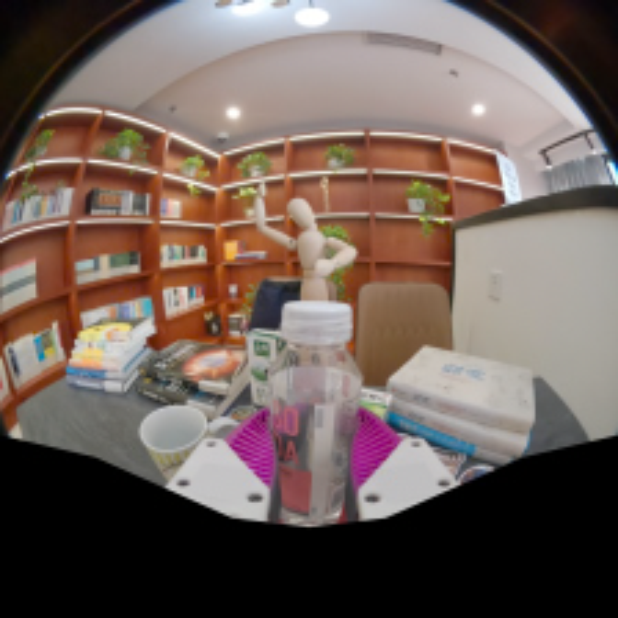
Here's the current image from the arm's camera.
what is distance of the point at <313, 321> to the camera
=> Approx. 0.10 m.
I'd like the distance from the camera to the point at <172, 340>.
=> Approx. 2.10 m.
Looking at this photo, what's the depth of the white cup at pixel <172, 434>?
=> Approx. 0.22 m.
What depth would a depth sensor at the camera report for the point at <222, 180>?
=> Approx. 2.29 m.
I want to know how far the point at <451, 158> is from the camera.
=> Approx. 1.78 m.
